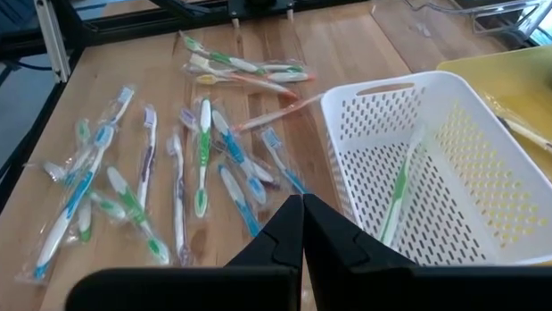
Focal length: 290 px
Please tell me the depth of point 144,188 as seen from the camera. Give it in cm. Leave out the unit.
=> 34.4
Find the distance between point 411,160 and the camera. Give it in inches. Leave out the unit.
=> 12.8
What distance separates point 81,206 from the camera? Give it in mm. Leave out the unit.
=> 332
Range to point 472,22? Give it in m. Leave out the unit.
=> 0.476
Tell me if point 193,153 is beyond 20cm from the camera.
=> Yes
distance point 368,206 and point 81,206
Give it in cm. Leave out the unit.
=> 32.1
